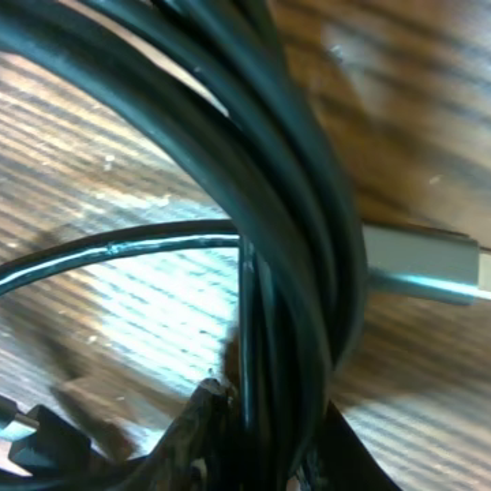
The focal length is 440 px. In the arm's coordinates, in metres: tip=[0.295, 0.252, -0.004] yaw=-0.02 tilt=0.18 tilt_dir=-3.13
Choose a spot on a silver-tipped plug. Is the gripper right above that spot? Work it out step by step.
Silver-tipped plug: at (442, 268)
Where the gripper would land: (272, 406)
Error right in the image ≈ 0.029 m
Error up in the image ≈ 0.037 m
Image right, in the arm's axes = (cos(yaw), sin(yaw)) = (cos(-0.02), sin(-0.02)) = (1.000, -0.020)
Image up, in the arm's axes = (-sin(yaw), cos(yaw)) = (0.020, 1.000)
Move = error right · image right + error up · image up = 0.029 · (1.000, -0.020) + 0.037 · (0.020, 1.000) = (0.030, 0.036) m
Target = tip + move = (0.295, 0.252) + (0.030, 0.036) = (0.325, 0.288) m
Distance to move = √(0.030² + 0.036²) = 0.047 m
Lined up (within 0.02 m)? 0.047 ≥ 0.02, so no
